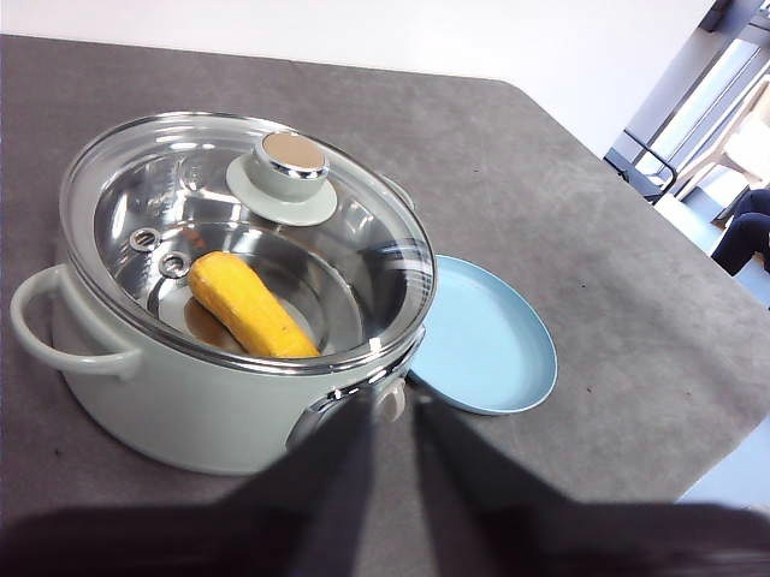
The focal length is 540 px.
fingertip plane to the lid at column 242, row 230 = 295 mm
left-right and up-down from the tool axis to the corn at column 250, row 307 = Left: 98 mm / down: 71 mm
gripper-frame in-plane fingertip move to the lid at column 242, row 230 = Left: 116 mm / down: 33 mm
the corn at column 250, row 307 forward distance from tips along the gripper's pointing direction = 231 mm
